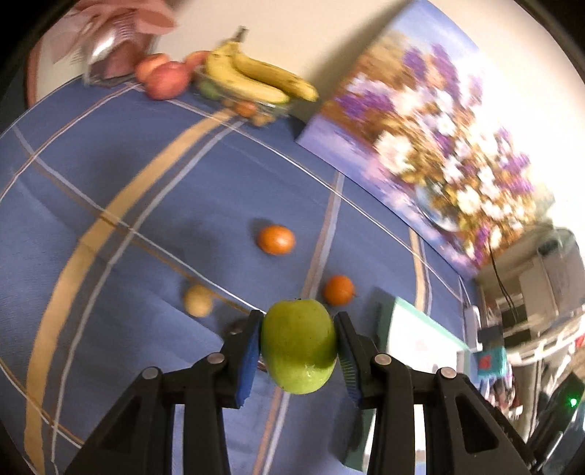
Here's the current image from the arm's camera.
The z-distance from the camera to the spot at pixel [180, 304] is 6.8 inches.
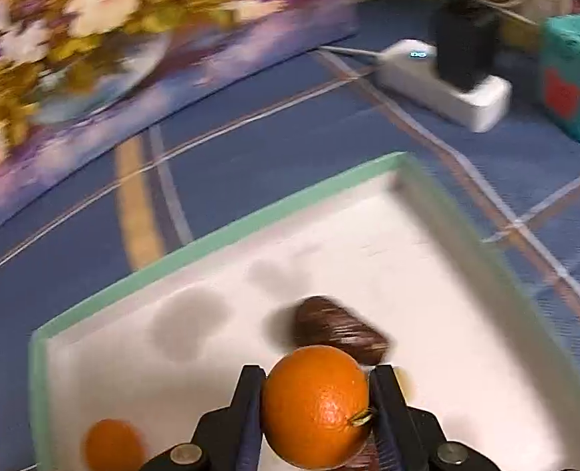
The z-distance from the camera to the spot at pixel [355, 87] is 14.4 inches.
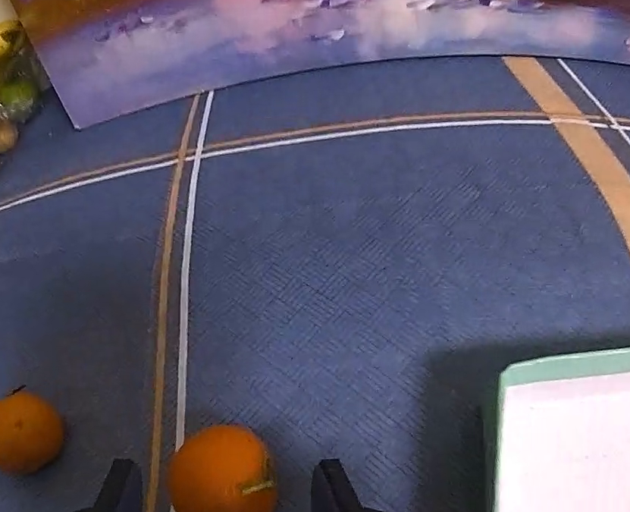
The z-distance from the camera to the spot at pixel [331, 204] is 8.0 inches.
